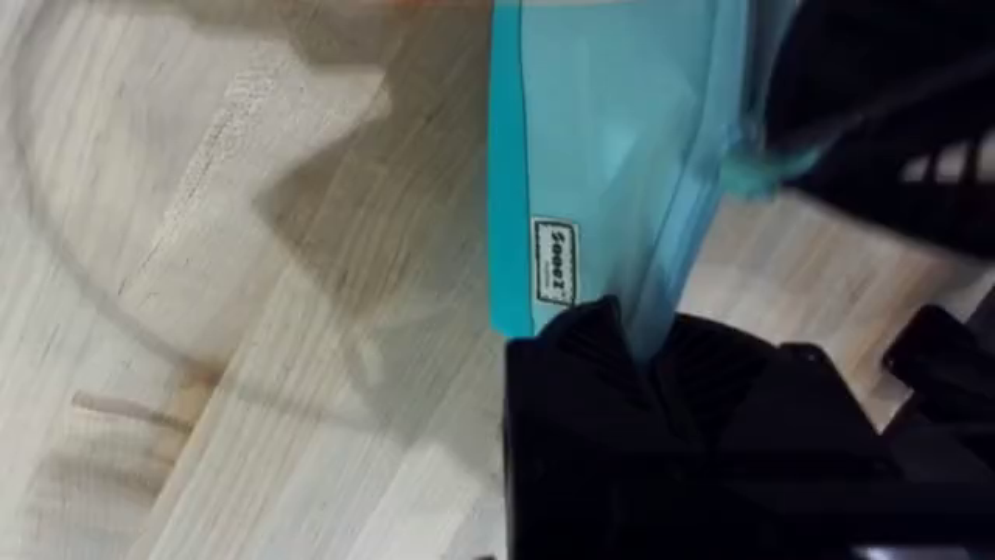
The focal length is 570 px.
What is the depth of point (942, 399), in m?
0.321
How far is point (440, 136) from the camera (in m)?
0.232
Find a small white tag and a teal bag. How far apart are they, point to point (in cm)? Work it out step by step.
Small white tag: pixel (554, 232), depth ≈ 20.0 cm
Teal bag: pixel (624, 78), depth ≈ 17.4 cm
Gap across the image ≈ 4.8 cm
Depth gap = 20.0 - 17.4 = 2.6 cm
Distance = sqrt(gap across the image^2 + depth gap^2) = sqrt(4.8^2 + 2.6^2) = 5.5 cm
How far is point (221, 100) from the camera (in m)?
0.209
